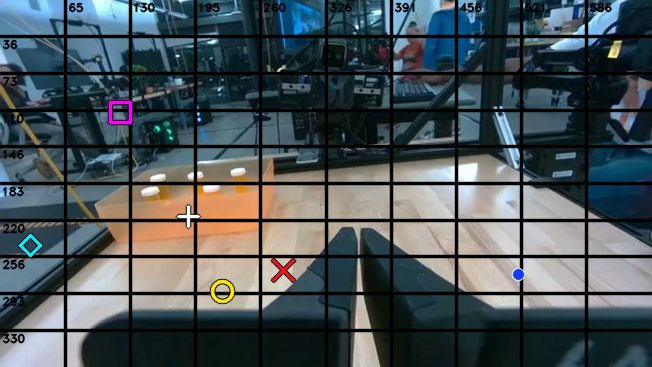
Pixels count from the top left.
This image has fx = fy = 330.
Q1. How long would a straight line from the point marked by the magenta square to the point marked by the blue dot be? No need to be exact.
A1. 14 ft

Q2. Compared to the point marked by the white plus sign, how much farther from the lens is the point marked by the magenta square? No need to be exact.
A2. 11 ft

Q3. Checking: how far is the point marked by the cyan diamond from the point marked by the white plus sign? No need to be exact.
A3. 9 ft

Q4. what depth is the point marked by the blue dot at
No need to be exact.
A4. 1 ft

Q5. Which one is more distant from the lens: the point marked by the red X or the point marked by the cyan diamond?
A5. The point marked by the cyan diamond

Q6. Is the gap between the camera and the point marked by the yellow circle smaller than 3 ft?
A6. Yep

